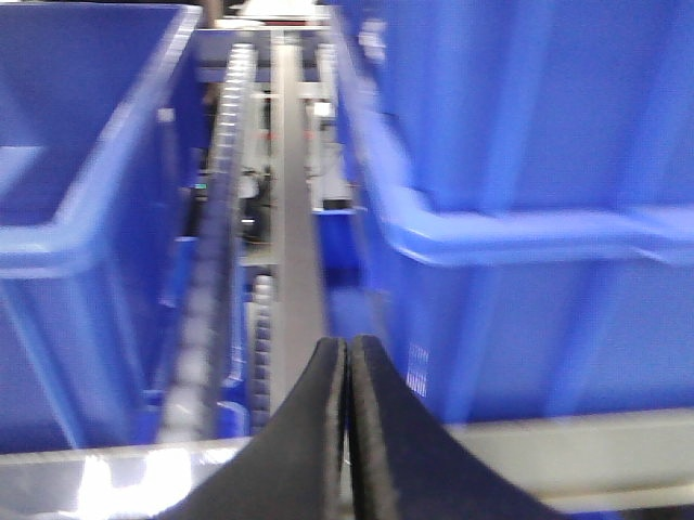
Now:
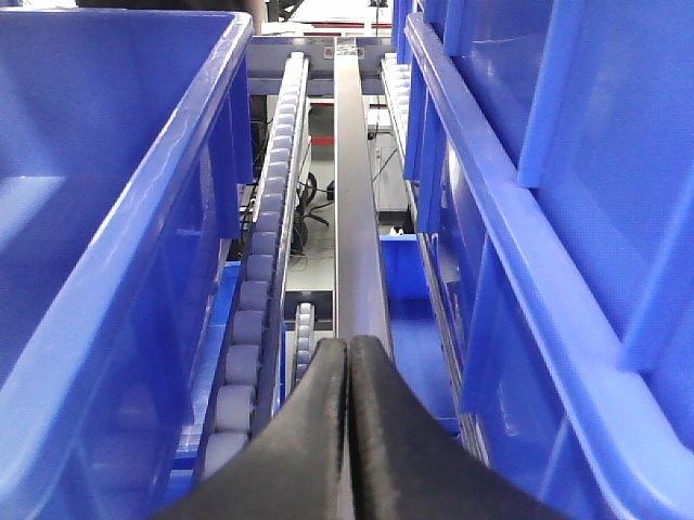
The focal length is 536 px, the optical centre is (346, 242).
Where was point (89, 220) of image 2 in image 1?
[68, 178]
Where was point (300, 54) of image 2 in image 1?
[247, 45]
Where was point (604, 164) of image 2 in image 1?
[409, 85]
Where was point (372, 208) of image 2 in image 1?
[305, 163]
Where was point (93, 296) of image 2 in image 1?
[106, 169]
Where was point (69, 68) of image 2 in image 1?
[47, 52]
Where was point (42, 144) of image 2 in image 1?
[23, 118]
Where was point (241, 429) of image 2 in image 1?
[203, 313]
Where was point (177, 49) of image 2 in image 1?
[138, 35]
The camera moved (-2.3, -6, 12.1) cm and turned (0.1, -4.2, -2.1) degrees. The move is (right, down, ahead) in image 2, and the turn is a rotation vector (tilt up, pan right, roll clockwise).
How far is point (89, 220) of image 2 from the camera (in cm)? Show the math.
In image 1: (68, 178)
Lens distortion: small
Corrected for the turn = (68, 178) rotated by (-0.1, 4.2, 2.1) degrees = (119, 172)
Parallax in y = 172 − 220 = -48 px
Pixels from centre = 172 − 242 = -70 px
Depth = (focal length × move down − pixels from centre × move ahead) / parallax = (536 × (-6) − (-70) × 12.1) / (-48) = (-3216 − (-847)) / (-48) = -2369 / (-48) = 49.4 cm
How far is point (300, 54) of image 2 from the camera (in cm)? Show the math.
In image 1: (247, 45)
Lens distortion: small
Corrected for the turn = (247, 45) rotated by (-0.1, 4.2, 2.1) degrees = (294, 45)
Parallax in y = 45 − 54 = -9 px, too small to triangulate
Estimated depth ≈ 97.6 cm
